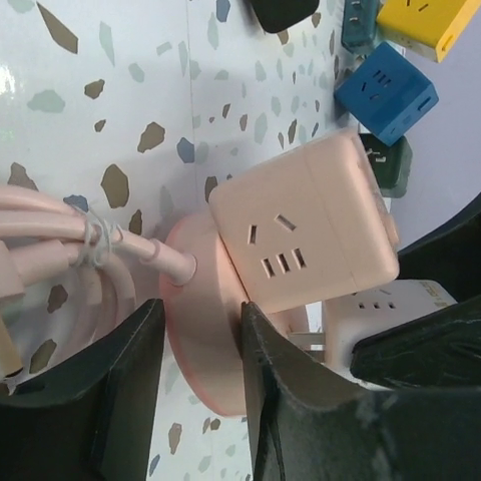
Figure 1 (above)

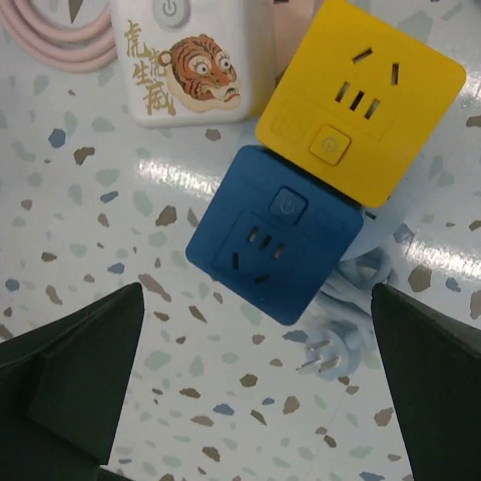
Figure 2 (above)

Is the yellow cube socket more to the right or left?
right
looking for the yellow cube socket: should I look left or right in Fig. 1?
right
